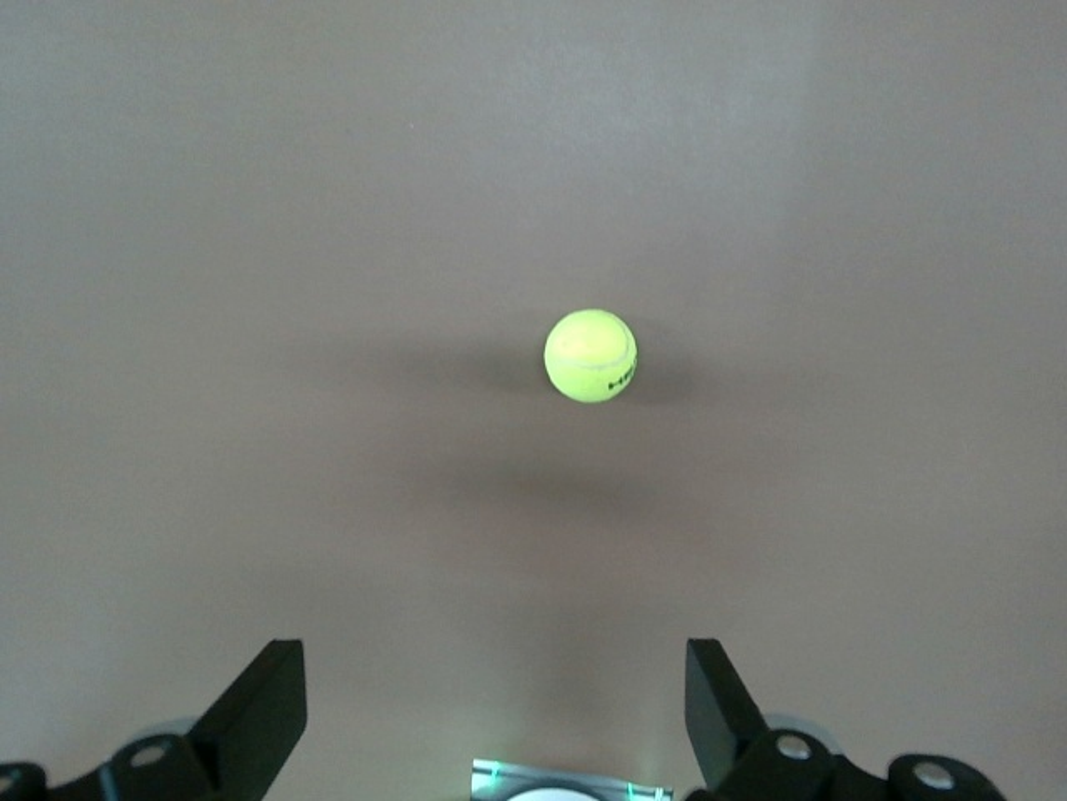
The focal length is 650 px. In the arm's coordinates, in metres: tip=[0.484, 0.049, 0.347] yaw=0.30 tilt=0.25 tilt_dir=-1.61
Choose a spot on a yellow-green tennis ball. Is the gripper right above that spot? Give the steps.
Yellow-green tennis ball: pixel (591, 349)
Spot straight below the gripper: (559, 362)
Offset right in the image ≈ 0.021 m
Offset up in the image ≈ 0.009 m
Image right, in the arm's axes = (cos(yaw), sin(yaw)) = (cos(0.30), sin(0.30)) = (0.955, 0.296)
Image up, in the arm's axes = (-sin(yaw), cos(yaw)) = (-0.296, 0.955)
Move = offset right × image right + offset up × image up = 0.021 × (0.955, 0.296) + 0.009 × (-0.296, 0.955) = (0.017, 0.015) m
Target = tip + move = (0.484, 0.049) + (0.017, 0.015) = (0.501, 0.064) m
Length of the move = √(0.017² + 0.015²) = 0.023 m
Lined up (within 0.02 m)? 0.023 ≥ 0.02, so no
